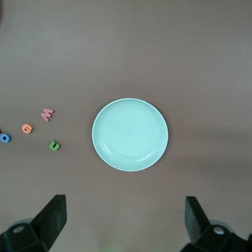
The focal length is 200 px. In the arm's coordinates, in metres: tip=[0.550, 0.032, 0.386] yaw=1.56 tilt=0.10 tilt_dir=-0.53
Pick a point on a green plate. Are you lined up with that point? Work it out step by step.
Green plate: pixel (130, 134)
Going straight down, the gripper lands at: (142, 119)
Gap right in the image ≈ -0.034 m
Gap up in the image ≈ -0.040 m
Image right, in the arm's axes = (cos(yaw), sin(yaw)) = (cos(1.56), sin(1.56)) = (0.011, 1.000)
Image up, in the arm's axes = (-sin(yaw), cos(yaw)) = (-1.000, 0.011)
Move = gap right × image right + gap up × image up = -0.034 × (0.011, 1.000) + (-0.040) × (-1.000, 0.011) = (0.040, -0.034) m
Target = tip + move = (0.550, 0.032) + (0.040, -0.034) = (0.590, -0.002) m
Distance to move = √(0.040² + (-0.034)²) = 0.052 m
Lined up (within 0.02 m)? 0.052 ≥ 0.02, so no
